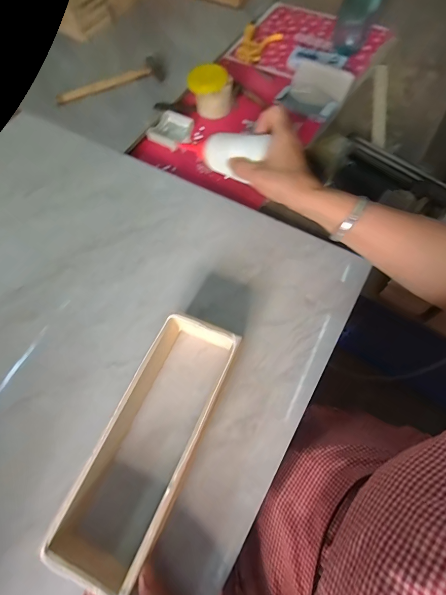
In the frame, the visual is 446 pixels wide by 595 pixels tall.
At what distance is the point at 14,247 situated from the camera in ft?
1.605

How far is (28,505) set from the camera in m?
0.366

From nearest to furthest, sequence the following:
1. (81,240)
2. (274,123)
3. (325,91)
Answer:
(274,123), (81,240), (325,91)

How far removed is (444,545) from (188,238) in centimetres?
44.8

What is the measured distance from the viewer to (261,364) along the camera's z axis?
405 millimetres

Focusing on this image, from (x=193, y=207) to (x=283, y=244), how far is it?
0.552ft

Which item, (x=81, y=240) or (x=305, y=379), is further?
(x=81, y=240)

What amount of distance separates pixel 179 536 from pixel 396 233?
0.416m

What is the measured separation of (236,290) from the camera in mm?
463

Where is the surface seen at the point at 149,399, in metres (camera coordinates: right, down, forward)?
(-0.098, 0.136, 0.396)

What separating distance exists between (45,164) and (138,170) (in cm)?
17.5

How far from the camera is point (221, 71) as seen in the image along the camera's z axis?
60.9cm

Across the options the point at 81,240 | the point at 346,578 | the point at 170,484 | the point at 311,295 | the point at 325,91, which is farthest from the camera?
the point at 325,91

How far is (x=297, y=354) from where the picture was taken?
1.342ft

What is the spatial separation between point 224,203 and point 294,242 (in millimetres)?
139

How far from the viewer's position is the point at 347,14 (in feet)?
2.393

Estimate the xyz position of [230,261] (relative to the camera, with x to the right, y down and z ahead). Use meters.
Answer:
(0.012, -0.059, 0.485)

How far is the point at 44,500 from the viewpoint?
0.364 metres

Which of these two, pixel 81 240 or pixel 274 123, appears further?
pixel 81 240

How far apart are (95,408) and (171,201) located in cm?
35.4

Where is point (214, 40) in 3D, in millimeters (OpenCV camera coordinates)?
(-23, -672, 775)

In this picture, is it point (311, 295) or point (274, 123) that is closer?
point (274, 123)

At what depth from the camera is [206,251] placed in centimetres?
49.0
